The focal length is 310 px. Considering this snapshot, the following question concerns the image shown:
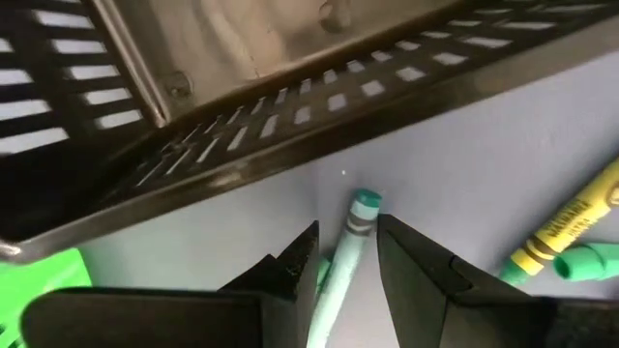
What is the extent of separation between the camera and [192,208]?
0.366 ft

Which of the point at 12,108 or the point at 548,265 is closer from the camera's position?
the point at 12,108

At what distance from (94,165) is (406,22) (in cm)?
9.0

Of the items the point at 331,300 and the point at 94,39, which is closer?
the point at 94,39

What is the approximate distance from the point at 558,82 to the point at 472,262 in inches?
2.48

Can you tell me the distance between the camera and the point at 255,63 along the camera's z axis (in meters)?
0.093

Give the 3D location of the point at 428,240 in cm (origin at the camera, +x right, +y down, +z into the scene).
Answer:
(3.1, 1.7, 8.3)

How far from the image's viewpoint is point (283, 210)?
10.9cm

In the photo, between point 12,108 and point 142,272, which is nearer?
point 12,108

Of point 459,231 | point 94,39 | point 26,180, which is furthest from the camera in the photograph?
point 459,231

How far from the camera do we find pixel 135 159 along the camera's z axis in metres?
0.085

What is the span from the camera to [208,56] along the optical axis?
93mm

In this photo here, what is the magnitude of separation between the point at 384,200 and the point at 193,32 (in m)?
0.079

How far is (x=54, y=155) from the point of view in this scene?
0.069 m

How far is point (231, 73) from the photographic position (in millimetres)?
94

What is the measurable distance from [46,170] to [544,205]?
0.139m

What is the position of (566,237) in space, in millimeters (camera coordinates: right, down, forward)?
(82, 19, 100)

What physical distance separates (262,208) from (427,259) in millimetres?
58

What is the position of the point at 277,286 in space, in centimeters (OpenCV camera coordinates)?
(-0.7, 2.1, 6.0)

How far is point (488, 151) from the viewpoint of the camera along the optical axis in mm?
98

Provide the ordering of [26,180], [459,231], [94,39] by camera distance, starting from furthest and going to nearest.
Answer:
[459,231] > [94,39] > [26,180]

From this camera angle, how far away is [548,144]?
96mm

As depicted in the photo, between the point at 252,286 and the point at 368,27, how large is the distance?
7.4 centimetres
